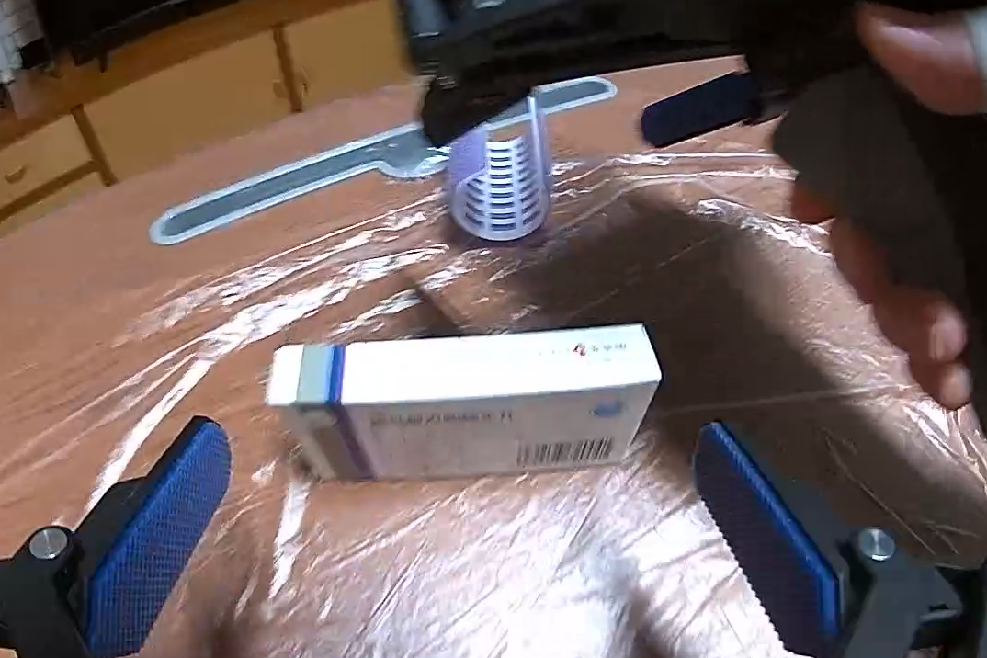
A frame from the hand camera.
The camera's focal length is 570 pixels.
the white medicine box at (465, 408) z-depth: 12.9 centimeters
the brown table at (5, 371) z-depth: 18.3 centimeters
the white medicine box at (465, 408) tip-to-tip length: 9.1 centimeters
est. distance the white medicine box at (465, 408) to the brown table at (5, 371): 20.3 centimeters
